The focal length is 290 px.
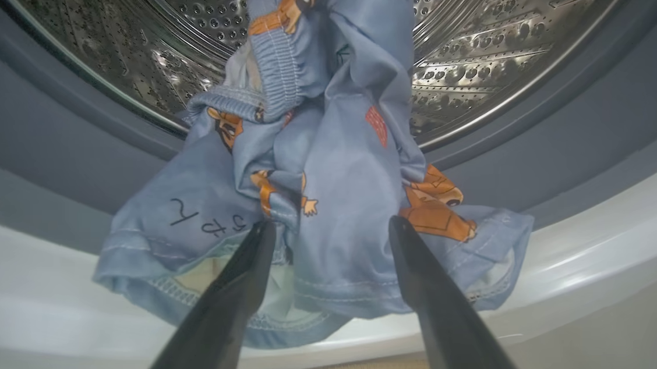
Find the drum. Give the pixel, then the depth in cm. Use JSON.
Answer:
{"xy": [491, 29], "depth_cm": 32.6}

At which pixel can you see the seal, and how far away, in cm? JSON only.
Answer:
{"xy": [55, 134], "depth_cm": 10.0}

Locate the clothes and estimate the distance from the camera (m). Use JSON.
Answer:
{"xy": [340, 204], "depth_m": 0.112}

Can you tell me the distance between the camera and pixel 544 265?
18.8cm

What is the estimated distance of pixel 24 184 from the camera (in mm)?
86

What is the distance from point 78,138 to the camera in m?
0.107

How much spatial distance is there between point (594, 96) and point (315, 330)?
17.7cm

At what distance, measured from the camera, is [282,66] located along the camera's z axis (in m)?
0.118

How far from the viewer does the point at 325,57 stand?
126mm

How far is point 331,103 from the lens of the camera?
123 millimetres

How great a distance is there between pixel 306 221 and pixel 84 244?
0.083 m

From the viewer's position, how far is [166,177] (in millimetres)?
121

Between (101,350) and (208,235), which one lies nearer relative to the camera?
(208,235)

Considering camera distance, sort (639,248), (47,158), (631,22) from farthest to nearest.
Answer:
(639,248), (631,22), (47,158)

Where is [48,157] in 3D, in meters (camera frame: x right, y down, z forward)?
(-0.093, -0.009, 0.094)

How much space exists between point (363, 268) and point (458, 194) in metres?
0.080

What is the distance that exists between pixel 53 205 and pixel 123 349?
0.354 feet

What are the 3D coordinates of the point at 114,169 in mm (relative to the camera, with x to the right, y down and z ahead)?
(-84, -6, 114)

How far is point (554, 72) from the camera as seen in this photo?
0.498ft

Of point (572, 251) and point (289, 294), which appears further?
point (572, 251)
